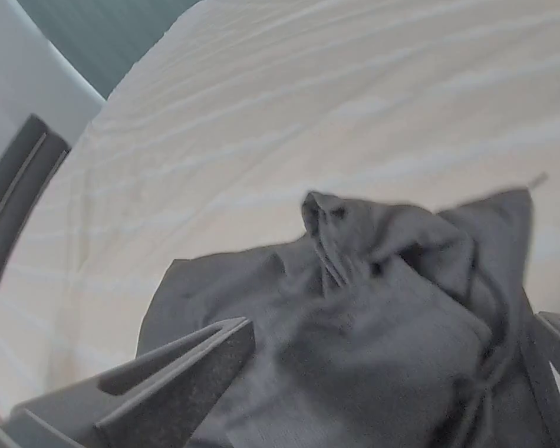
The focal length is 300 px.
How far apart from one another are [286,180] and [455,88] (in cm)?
16.6

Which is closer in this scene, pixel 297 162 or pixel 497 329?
pixel 497 329

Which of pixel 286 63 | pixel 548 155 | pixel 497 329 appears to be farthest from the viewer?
pixel 286 63

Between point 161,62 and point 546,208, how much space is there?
3.085ft

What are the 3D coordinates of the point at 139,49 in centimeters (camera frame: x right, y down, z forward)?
(-98.3, -105.6, 180.9)

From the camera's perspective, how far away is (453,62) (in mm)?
221

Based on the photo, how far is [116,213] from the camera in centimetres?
42.5

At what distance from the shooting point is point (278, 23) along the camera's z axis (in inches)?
19.37

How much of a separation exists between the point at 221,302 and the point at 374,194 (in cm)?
12.9

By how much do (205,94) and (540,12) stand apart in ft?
1.56

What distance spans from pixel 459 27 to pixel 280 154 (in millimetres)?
233

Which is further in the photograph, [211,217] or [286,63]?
[286,63]

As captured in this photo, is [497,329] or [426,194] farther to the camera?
[426,194]

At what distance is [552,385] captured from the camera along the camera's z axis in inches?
3.50

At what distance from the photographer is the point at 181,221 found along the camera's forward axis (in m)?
0.33

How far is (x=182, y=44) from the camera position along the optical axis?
791 mm

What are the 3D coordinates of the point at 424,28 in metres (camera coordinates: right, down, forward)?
(0.150, -0.217, 0.267)

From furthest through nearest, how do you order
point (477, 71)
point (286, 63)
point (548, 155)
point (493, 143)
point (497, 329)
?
point (286, 63)
point (477, 71)
point (493, 143)
point (548, 155)
point (497, 329)

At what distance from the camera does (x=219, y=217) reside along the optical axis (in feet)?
0.95

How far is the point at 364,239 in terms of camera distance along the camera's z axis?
0.488 ft

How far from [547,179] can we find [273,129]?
10.16 inches

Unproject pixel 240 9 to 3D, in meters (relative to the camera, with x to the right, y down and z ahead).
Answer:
(-0.138, -0.547, 0.705)

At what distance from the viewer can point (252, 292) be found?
0.20 meters
